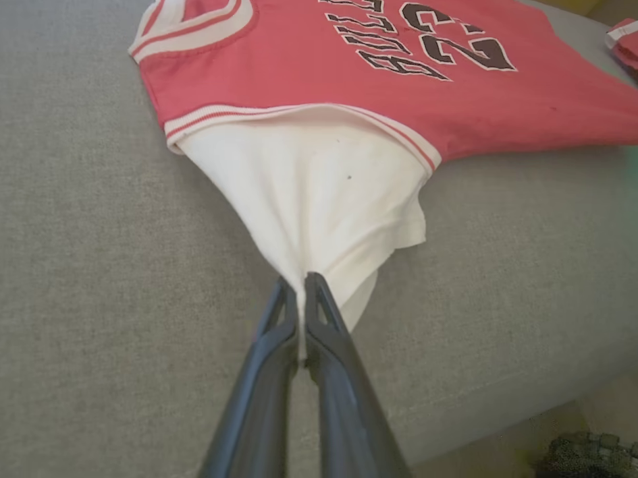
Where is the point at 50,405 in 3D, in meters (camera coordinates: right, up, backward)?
(-0.104, -0.065, -0.116)

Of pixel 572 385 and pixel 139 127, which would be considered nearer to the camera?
pixel 139 127

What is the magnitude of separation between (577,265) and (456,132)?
0.431 ft

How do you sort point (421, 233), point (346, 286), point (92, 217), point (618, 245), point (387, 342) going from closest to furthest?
point (346, 286) → point (92, 217) → point (387, 342) → point (421, 233) → point (618, 245)

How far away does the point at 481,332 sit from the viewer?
19.3 centimetres

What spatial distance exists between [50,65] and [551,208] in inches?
13.37

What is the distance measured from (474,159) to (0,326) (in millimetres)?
281

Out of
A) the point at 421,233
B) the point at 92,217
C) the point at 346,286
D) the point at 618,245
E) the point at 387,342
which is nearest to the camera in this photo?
the point at 346,286

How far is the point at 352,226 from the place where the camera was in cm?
13.2

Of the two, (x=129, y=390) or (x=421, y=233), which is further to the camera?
(x=421, y=233)

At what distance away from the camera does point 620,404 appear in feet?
1.992

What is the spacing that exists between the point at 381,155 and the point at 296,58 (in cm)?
10.0

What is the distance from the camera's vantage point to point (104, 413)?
0.396ft

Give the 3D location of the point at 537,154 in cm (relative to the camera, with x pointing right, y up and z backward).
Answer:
(17.0, 6.6, -26.6)

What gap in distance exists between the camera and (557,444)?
0.481 metres

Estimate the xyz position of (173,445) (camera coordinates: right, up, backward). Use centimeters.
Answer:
(-5.9, -8.4, -12.5)

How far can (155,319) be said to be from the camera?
139mm

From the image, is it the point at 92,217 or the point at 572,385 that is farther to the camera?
the point at 572,385

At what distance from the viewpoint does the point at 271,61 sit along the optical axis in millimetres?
210

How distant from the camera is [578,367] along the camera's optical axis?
215 mm

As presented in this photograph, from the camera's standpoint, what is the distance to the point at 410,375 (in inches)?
6.71

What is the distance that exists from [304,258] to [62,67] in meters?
0.190
